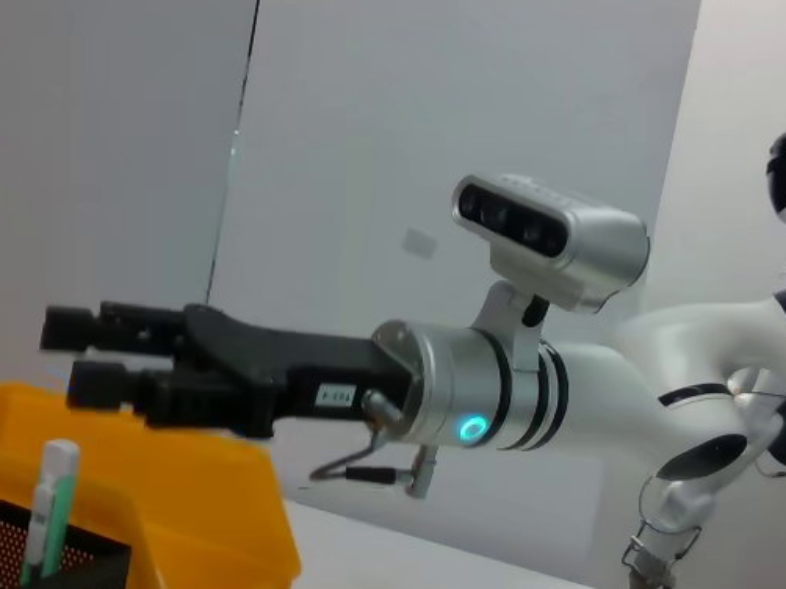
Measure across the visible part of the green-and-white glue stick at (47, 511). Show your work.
Physical size ≈ 1.5 cm
Endpoints: (31, 509), (70, 516)
Size in the image = √((70 − 31)² + (516 − 509)²) = 40 px
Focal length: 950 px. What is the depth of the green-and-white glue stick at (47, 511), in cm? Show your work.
Depth = focal length × physical size ÷ size in the image = 950 × 1.5 ÷ 40 = 35.6 cm
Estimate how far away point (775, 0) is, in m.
2.516
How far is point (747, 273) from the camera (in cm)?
253.5
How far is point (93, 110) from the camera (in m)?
0.711
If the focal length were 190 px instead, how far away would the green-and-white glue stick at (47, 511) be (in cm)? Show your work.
Depth = focal length × physical size ÷ size in the image = 190 × 1.5 ÷ 40 = 7.1 cm
